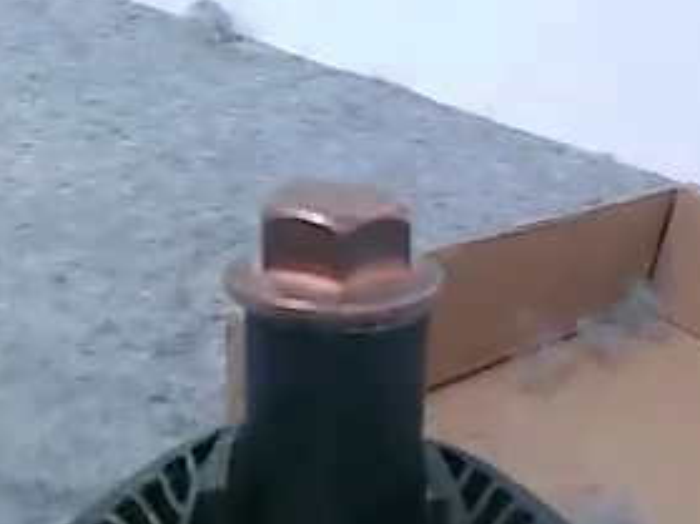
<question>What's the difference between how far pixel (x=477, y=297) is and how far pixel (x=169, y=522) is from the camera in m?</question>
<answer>0.205 m</answer>
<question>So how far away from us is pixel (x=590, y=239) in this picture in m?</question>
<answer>0.340 m</answer>
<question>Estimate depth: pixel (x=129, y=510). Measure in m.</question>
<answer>0.113 m</answer>
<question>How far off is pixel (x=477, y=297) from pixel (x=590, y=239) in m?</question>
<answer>0.046 m</answer>
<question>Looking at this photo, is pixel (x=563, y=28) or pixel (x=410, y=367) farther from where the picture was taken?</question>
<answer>pixel (x=563, y=28)</answer>
